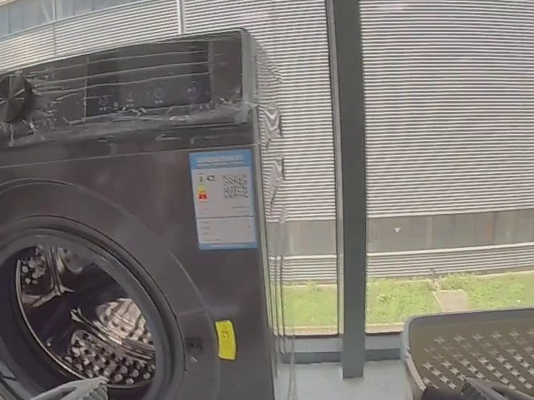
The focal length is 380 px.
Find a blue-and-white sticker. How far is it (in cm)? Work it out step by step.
Position in the image: (222, 176)
Opposite edges: (220, 150), (226, 248)
Apparent size = √((226 - 220)² + (248 - 150)²) = 98 px
Physical size ≈ 10.7 cm
Distance from the camera = focal length · physical size / apparent size = 380 · 10.7 / 98 = 41.5 cm
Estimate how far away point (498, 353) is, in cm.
66.9
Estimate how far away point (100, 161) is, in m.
0.40
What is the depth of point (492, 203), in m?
1.03
